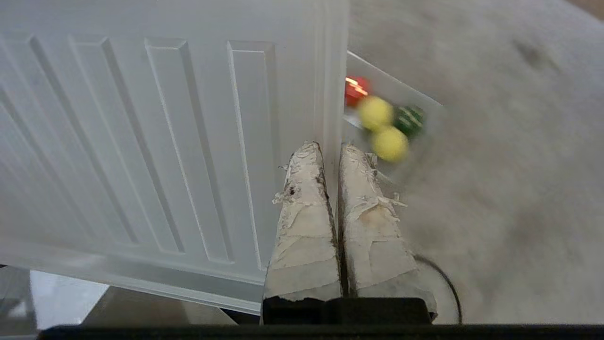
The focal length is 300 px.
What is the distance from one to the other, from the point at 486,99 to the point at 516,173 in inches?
6.36

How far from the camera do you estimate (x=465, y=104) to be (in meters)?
0.631

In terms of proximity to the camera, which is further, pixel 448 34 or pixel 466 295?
pixel 448 34

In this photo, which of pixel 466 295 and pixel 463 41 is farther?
pixel 463 41

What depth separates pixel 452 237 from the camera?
584mm

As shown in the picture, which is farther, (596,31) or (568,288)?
(596,31)

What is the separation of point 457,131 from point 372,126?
185 mm

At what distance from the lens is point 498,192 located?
59.1 centimetres

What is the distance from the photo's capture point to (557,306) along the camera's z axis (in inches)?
21.51

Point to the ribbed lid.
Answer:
(155, 132)

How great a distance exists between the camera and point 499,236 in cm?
57.6

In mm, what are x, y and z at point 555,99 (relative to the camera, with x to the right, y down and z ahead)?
(525, -147, 616)

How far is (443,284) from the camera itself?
56.9cm

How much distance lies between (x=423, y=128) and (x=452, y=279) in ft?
0.958

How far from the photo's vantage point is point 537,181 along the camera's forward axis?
58.8 cm

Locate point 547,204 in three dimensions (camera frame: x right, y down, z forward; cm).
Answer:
(47.7, 6.5, 57.9)

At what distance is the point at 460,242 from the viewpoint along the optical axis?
0.581m

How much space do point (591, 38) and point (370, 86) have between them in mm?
492
